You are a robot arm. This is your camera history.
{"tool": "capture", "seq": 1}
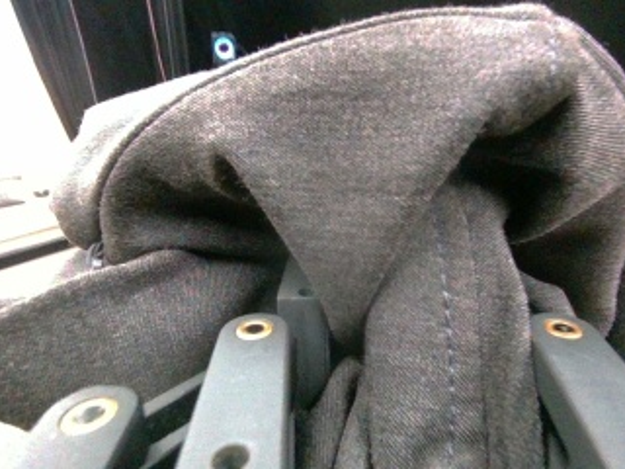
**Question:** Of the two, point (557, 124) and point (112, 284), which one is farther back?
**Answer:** point (112, 284)

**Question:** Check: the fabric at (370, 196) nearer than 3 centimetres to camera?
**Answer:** Nope.

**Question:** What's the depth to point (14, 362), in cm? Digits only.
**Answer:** 9.0

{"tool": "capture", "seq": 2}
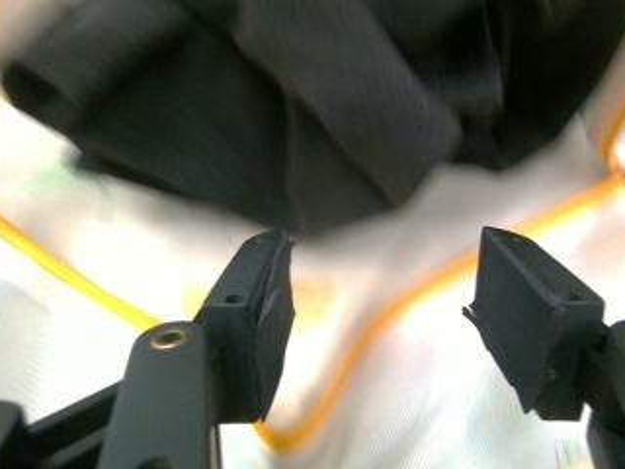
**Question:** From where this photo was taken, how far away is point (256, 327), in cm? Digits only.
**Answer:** 7.7

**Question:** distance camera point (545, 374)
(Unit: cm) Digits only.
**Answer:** 7.5

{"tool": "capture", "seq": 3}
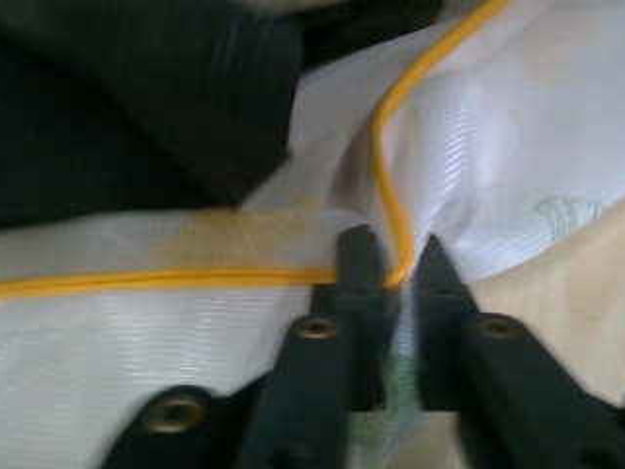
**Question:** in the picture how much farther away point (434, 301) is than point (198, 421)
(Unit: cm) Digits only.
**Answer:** 2.1

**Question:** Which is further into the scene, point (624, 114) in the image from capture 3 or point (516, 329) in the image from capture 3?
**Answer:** point (624, 114) in the image from capture 3

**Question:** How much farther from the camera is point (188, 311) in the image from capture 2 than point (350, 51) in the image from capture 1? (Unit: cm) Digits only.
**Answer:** 11.0

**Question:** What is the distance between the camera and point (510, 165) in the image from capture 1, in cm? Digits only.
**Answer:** 7.8

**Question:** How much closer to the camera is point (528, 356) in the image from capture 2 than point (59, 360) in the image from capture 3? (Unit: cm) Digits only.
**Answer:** 3.6

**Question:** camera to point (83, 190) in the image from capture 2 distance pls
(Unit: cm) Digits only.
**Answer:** 22.0

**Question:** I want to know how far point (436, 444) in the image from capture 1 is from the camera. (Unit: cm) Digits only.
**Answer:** 6.7

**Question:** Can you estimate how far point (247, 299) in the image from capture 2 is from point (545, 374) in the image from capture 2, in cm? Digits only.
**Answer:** 5.7

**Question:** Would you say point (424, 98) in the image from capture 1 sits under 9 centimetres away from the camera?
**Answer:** Yep.

